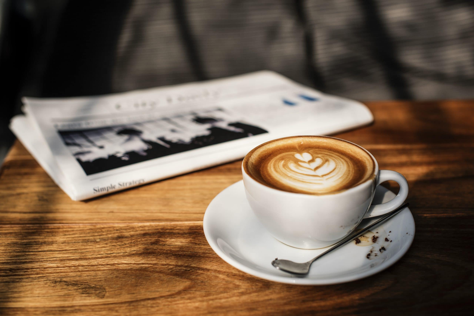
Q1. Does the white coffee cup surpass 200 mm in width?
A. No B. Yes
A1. A

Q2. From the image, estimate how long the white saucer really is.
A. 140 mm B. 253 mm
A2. A

